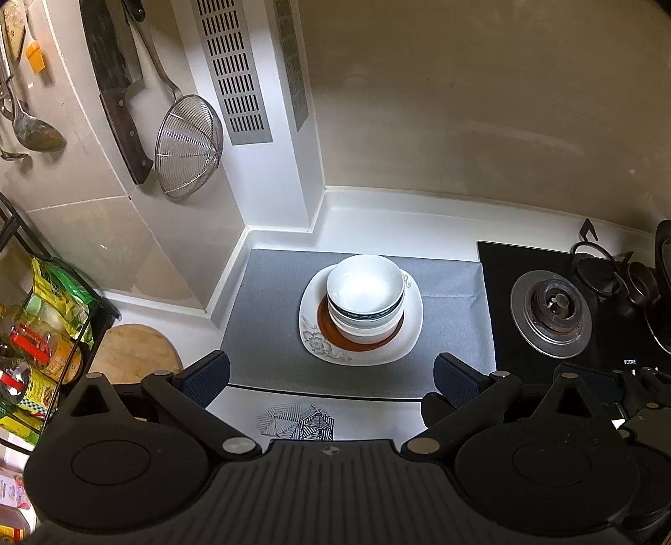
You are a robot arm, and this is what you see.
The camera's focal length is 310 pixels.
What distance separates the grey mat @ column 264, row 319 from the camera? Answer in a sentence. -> The range from the camera to the grey mat @ column 264, row 319 is 580 mm.
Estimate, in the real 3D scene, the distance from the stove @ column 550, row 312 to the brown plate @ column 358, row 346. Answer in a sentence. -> The stove @ column 550, row 312 and the brown plate @ column 358, row 346 sit about 369 mm from each other.
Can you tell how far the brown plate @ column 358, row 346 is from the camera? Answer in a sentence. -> From the lens, the brown plate @ column 358, row 346 is about 506 mm away.
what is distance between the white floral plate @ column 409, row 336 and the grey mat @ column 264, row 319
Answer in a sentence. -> The straight-line distance between the white floral plate @ column 409, row 336 and the grey mat @ column 264, row 319 is 266 mm.
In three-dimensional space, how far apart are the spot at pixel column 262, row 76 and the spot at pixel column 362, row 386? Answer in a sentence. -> The straight-line distance between the spot at pixel column 262, row 76 and the spot at pixel column 362, row 386 is 512 mm.
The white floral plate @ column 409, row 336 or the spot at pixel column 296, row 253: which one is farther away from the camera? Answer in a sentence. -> Checking the white floral plate @ column 409, row 336 against the spot at pixel column 296, row 253, the farther from the camera turns out to be the spot at pixel column 296, row 253.
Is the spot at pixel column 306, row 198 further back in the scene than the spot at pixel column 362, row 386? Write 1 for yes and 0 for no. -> 1
